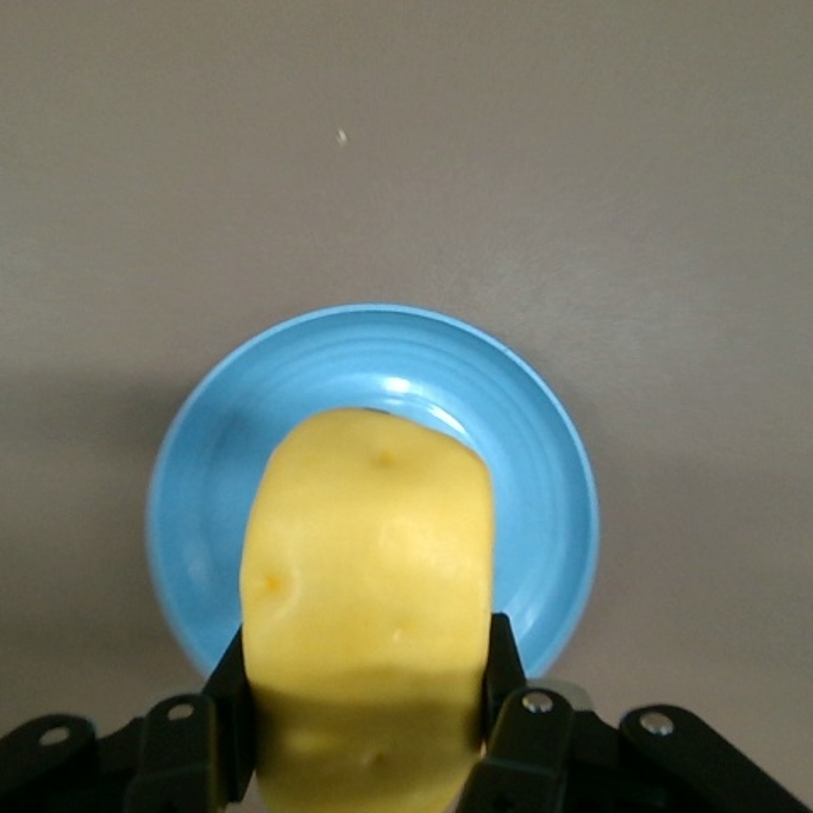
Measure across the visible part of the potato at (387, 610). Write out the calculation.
True size ≈ 5.0 cm
Edge pixels: (243, 610), (490, 610)
Apparent size = 490 - 243 = 247 px
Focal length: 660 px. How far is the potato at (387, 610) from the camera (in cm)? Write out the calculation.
Depth = focal length × true size / apparent size = 660 × 5.0 / 247 = 13.4 cm
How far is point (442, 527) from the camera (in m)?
0.132
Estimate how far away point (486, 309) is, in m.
0.305
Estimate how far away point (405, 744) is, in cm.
12.8
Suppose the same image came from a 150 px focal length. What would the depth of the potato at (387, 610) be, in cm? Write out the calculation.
Depth = focal length × true size / apparent size = 150 × 5.0 / 247 = 3.0 cm
